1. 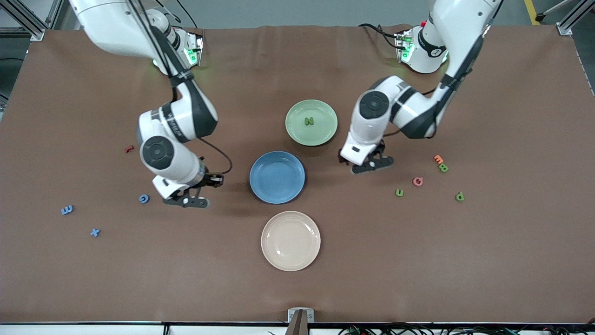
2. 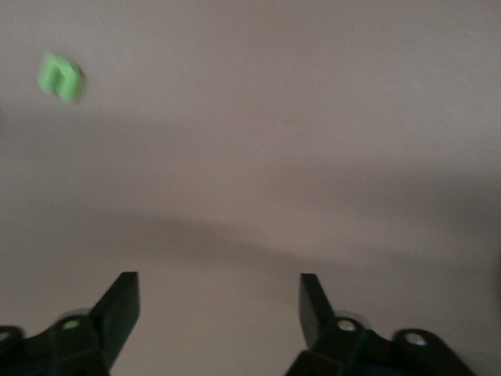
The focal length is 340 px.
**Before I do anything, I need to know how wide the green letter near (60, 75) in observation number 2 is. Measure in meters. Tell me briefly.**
0.033 m, roughly.

